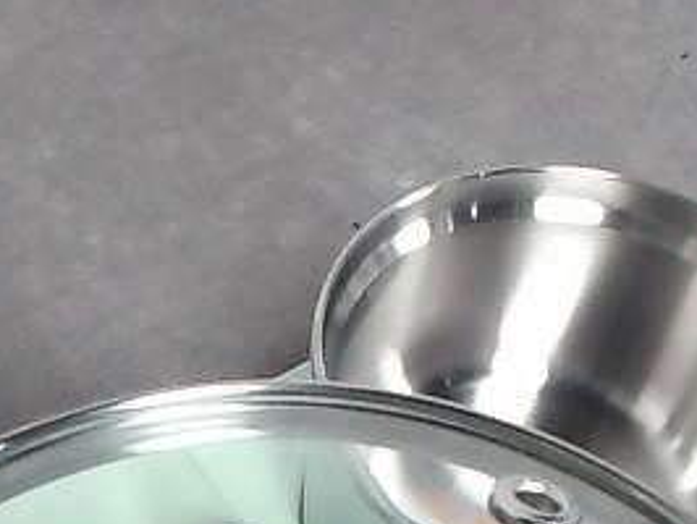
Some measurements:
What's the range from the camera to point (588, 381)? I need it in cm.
40.6 centimeters
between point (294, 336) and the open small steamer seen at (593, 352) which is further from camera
point (294, 336)
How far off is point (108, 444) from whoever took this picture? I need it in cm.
17.8 centimeters
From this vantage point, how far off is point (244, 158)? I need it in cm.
59.0 centimeters
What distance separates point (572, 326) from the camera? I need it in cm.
40.3 centimeters
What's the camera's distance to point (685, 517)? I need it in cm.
17.0 centimeters
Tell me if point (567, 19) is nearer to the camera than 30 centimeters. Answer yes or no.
no
